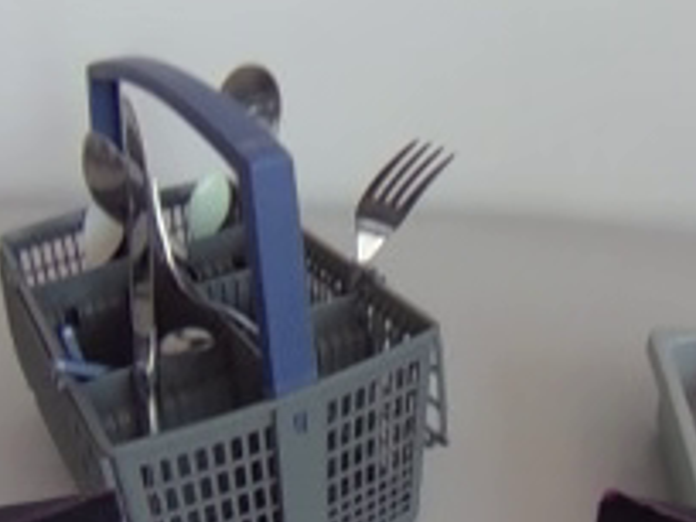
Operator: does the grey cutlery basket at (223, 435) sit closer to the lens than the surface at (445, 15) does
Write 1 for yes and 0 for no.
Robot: 1
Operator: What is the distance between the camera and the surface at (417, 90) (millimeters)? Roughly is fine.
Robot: 685 mm
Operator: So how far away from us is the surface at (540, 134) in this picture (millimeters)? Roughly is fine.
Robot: 688 mm
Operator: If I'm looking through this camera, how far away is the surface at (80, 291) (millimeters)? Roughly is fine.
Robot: 395 mm
